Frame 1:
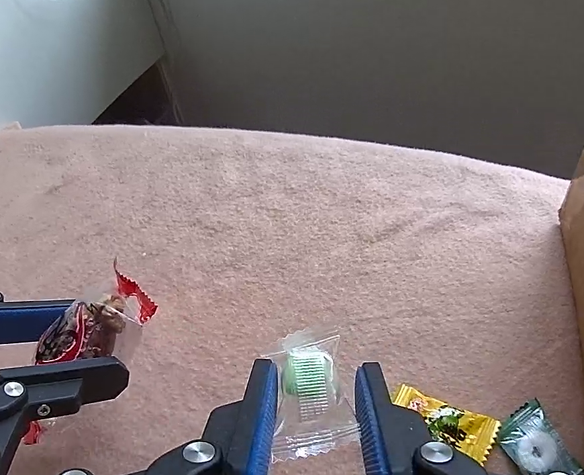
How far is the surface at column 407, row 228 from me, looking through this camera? Looking through the camera, the surface at column 407, row 228 is about 22.1 centimeters away.
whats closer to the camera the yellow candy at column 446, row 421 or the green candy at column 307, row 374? Looking at the yellow candy at column 446, row 421 and the green candy at column 307, row 374, the camera sits closer to the green candy.
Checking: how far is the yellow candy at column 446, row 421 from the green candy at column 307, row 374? The 3D distance between the yellow candy at column 446, row 421 and the green candy at column 307, row 374 comes to 7.2 centimeters.
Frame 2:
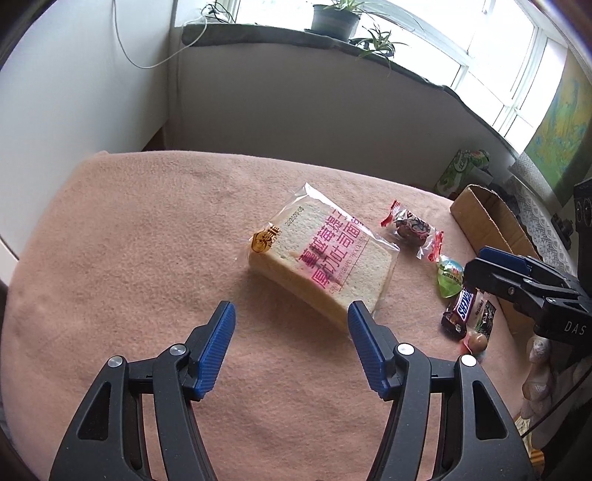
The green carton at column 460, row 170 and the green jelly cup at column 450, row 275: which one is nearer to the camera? Comparing how far the green carton at column 460, row 170 and the green jelly cup at column 450, row 275 are from the camera, the nearer is the green jelly cup.
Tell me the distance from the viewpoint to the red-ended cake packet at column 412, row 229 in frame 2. In camera coordinates, the red-ended cake packet at column 412, row 229 in frame 2 has a depth of 23.6 centimeters.
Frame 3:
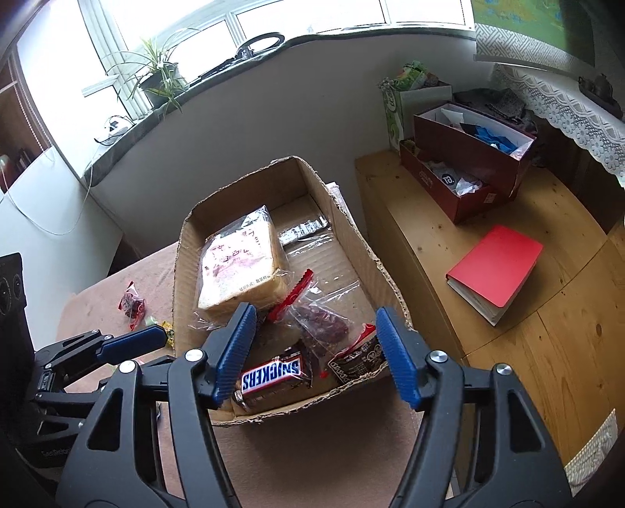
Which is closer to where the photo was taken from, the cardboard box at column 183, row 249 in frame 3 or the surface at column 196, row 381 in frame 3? Between the cardboard box at column 183, row 249 in frame 3 and the surface at column 196, row 381 in frame 3, the one closer to the camera is the surface at column 196, row 381 in frame 3.
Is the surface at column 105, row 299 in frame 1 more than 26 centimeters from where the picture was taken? No.
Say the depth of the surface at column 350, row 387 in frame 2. The distance from the camera to the surface at column 350, row 387 in frame 2 is 14.4 centimeters.
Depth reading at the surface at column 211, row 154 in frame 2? The camera's distance to the surface at column 211, row 154 in frame 2 comes out to 27.4 centimeters.
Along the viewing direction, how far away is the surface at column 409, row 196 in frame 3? The depth at the surface at column 409, row 196 in frame 3 is 61.8 centimeters.
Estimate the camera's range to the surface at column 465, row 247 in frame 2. The camera's distance to the surface at column 465, row 247 in frame 2 comes out to 28.7 centimeters.
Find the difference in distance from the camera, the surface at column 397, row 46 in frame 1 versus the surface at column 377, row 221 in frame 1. How much farther the surface at column 397, row 46 in frame 1 is than the surface at column 377, row 221 in frame 1 from the camera: 38.2 centimeters.
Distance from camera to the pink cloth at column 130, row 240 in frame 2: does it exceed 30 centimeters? No.
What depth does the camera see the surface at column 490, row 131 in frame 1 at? The surface at column 490, row 131 in frame 1 is at a depth of 66.2 centimeters.
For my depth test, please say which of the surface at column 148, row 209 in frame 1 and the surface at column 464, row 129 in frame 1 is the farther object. Comparing the surface at column 464, row 129 in frame 1 and the surface at column 148, row 209 in frame 1, the more distant object is the surface at column 464, row 129 in frame 1.
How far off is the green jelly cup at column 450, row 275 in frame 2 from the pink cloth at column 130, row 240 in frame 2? distance from the pink cloth at column 130, row 240 in frame 2 to the green jelly cup at column 450, row 275 in frame 2 is roughly 34.5 centimeters
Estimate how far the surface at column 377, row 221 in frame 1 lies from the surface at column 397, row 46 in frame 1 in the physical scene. The straight-line distance between the surface at column 397, row 46 in frame 1 and the surface at column 377, row 221 in frame 1 is 50.3 centimeters.
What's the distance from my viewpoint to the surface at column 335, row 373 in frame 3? Along the camera's viewing axis, the surface at column 335, row 373 in frame 3 is 15.8 centimeters out.
